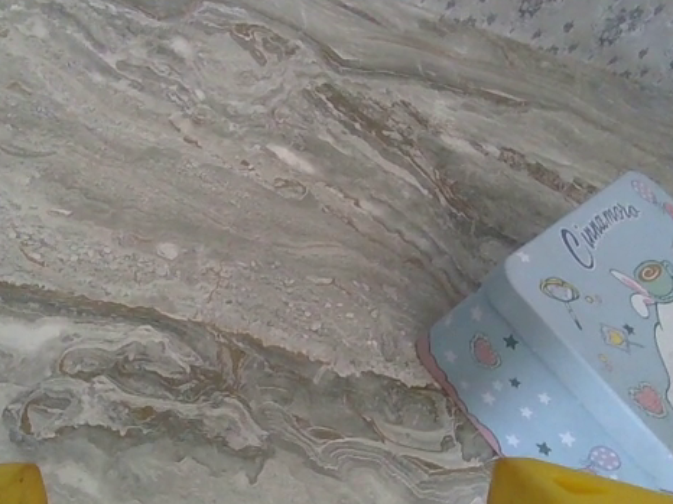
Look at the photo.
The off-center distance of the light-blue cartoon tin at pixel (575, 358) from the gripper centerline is 5.0 in right.
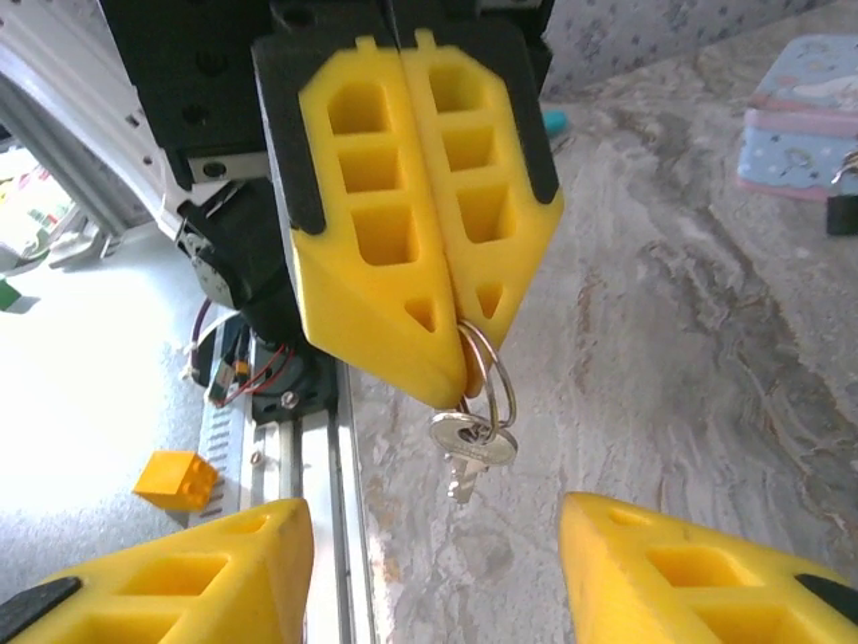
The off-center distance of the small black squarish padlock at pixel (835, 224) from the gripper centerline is 12.1 in right.
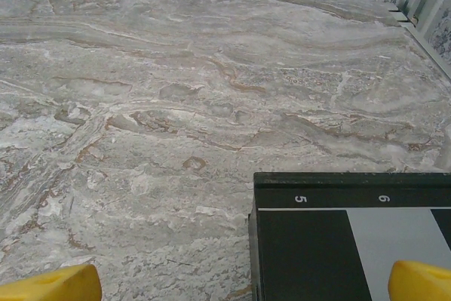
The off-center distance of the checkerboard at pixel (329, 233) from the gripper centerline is 1.4 in right.
